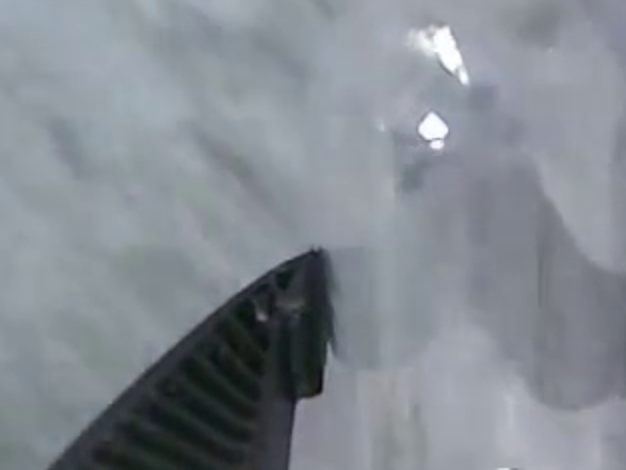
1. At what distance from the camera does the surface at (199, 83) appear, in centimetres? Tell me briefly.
The camera is separated from the surface at (199, 83) by 13.0 centimetres.
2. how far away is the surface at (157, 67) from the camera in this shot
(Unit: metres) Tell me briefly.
The distance between the lens and the surface at (157, 67) is 0.130 metres.
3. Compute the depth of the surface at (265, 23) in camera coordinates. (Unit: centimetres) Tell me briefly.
The surface at (265, 23) lies at roughly 12.5 centimetres from the camera.
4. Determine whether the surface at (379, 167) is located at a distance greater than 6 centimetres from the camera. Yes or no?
Yes.
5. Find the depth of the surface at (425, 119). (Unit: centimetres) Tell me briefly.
The surface at (425, 119) has a depth from the camera of 11.7 centimetres.
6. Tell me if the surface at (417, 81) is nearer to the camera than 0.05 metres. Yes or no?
No.
